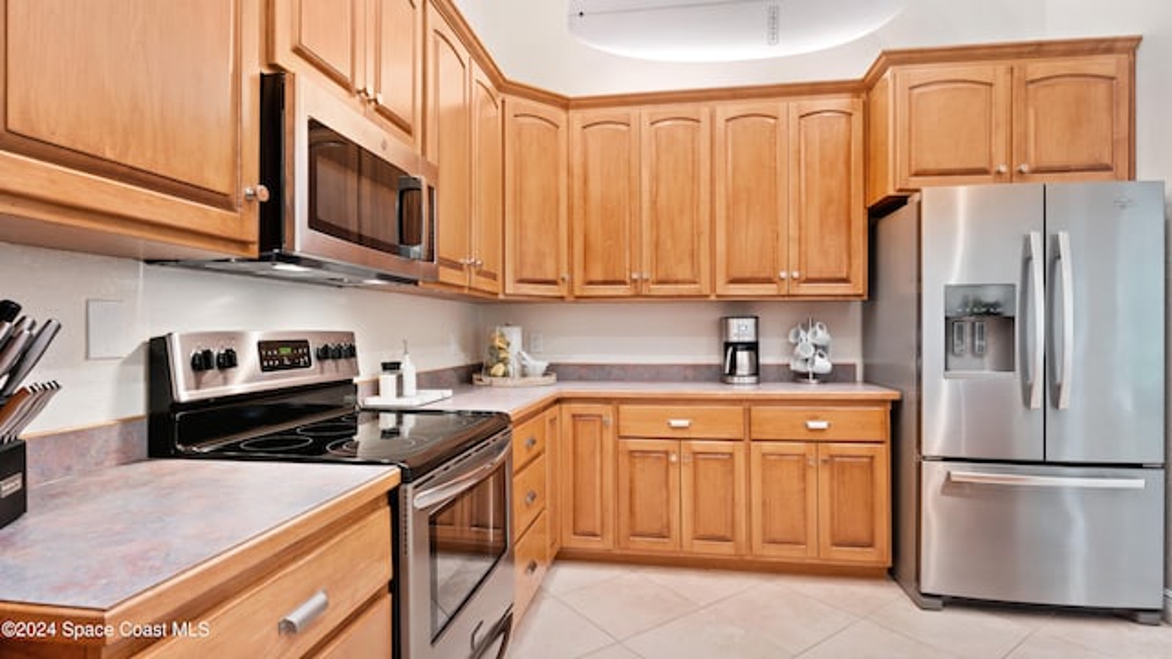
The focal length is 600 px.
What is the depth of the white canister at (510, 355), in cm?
318.6
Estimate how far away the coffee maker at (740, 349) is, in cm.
320.9
